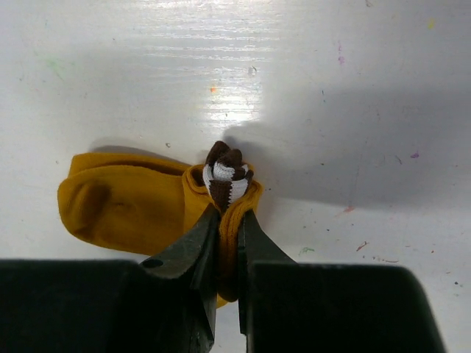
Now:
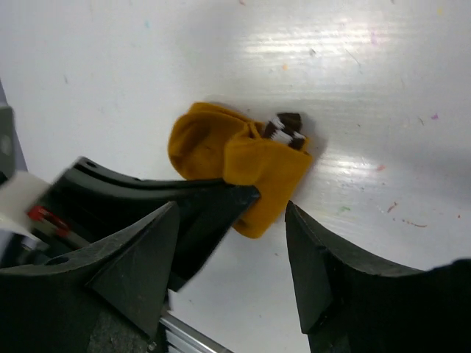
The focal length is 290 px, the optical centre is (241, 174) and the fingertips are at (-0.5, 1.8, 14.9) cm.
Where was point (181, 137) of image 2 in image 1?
[74, 205]
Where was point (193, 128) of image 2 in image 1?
[85, 190]
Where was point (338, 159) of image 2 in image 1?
[298, 201]
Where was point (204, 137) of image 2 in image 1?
[108, 195]
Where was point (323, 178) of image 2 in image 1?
[280, 221]
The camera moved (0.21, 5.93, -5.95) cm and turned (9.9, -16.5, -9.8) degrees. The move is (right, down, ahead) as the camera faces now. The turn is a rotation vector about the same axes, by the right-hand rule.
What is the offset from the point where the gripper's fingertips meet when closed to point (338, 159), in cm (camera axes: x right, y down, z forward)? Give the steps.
Same point in image 1: (298, 201)
Lens distortion: small
Without the rotation = (298, 201) rotated by (-9.9, 16.5, 9.8) degrees = (385, 277)
Disparity in y = 277 − 159 = 118 px
Pixels from centre = 277 − 174 = 103 px
Depth = (focal length × move down − pixels from centre × move ahead) / disparity = (290 × 5.93 − 103 × (-5.95)) / 118 = (1719.7 − (-612.85)) / 118 = 2332.55 / 118 = 19.8 cm
Right of the camera = (x − centre x) × depth / focal length = (338 − 241) × 19.8 / 290 = 6.6 cm
Down from the camera = (y − centre y) × depth / focal length = (159 − 174) × 19.8 / 290 = -1.0 cm
From the fingertips = (right, down, depth) − fingertips = (6.6, -1.0, 19.8) − (-0.5, 1.8, 14.9) = (7.1, -2.8, 4.9) cm
Between the fingers? no
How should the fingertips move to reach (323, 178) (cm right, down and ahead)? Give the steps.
Same point in image 1: (280, 221)
Lens distortion: small
Without the rotation = (280, 221) rotated by (-9.9, 16.5, 9.8) degrees = (360, 296)
Disparity in y = 296 − 178 = 118 px
Pixels from centre = 296 − 174 = 122 px
Depth = (focal length × move down − pixels from centre × move ahead) / disparity = (290 × 5.93 − 122 × (-5.95)) / 118 = (1719.7 − (-725.9)) / 118 = 2445.6 / 118 = 20.7 cm
Right of the camera = (x − centre x) × depth / focal length = (323 − 241) × 20.7 / 290 = 5.9 cm
Down from the camera = (y − centre y) × depth / focal length = (178 − 174) × 20.7 / 290 = 0.3 cm
From the fingertips = (right, down, depth) − fingertips = (5.9, 0.3, 20.7) − (-0.5, 1.8, 14.9) = (6.4, -1.5, 5.8) cm
Between the fingers? no
